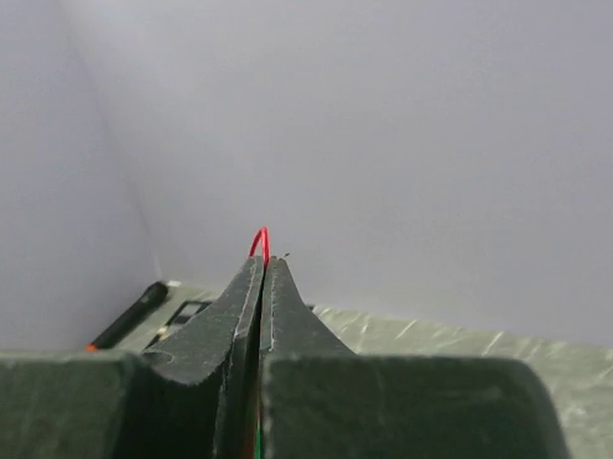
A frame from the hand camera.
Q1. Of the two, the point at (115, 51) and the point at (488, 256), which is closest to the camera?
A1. Between the point at (115, 51) and the point at (488, 256), the one closer to the camera is the point at (488, 256).

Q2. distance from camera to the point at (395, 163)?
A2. The point at (395, 163) appears at a camera distance of 804 millimeters.

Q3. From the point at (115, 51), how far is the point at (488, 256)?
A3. From the point at (115, 51) to the point at (488, 256) it is 817 millimeters.

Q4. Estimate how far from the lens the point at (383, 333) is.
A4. The depth of the point at (383, 333) is 922 millimeters.

